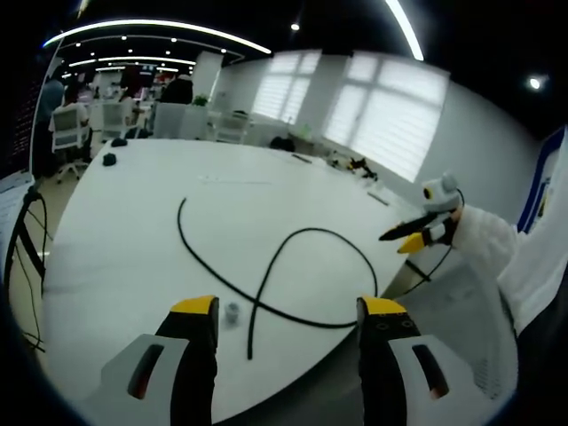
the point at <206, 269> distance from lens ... 30 cm
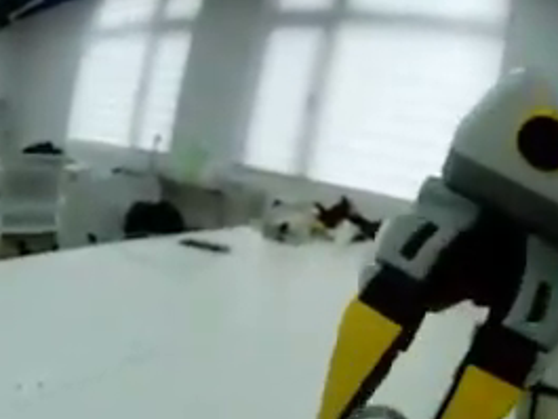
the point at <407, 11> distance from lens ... 252 cm
